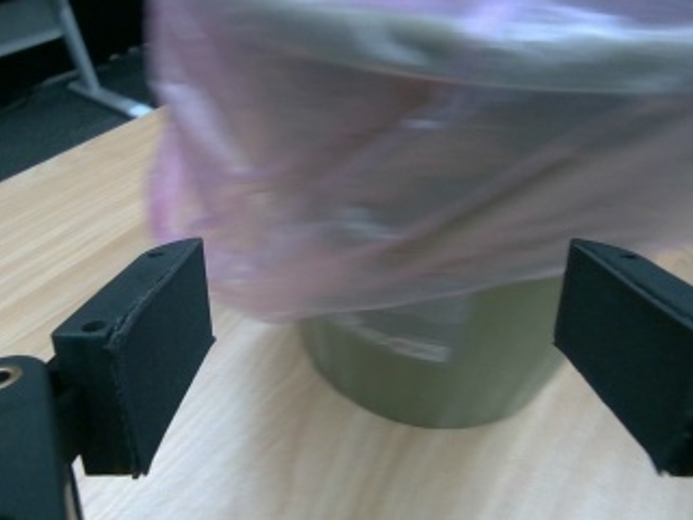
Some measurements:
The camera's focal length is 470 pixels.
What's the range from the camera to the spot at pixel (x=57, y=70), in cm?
191.1 centimeters
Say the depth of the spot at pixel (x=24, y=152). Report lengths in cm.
158.8 centimeters
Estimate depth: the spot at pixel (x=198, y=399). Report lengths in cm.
24.9 centimeters
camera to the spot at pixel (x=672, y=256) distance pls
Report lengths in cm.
33.0 centimeters
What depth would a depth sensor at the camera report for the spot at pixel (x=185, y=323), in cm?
8.6 centimeters
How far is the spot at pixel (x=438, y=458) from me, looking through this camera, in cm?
22.6 centimeters
